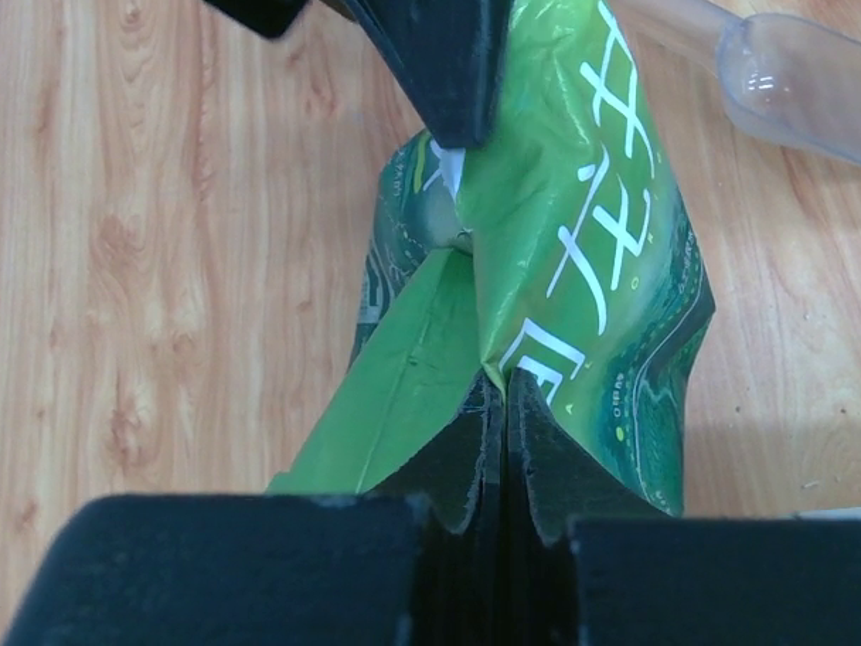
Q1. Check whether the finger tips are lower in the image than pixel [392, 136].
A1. Yes.

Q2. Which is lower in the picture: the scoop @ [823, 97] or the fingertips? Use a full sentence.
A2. In the picture, the fingertips appear lower than the scoop @ [823, 97].

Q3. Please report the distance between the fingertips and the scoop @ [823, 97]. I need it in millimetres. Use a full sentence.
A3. Measured at the fingertips, my distance to the scoop is 280 mm.

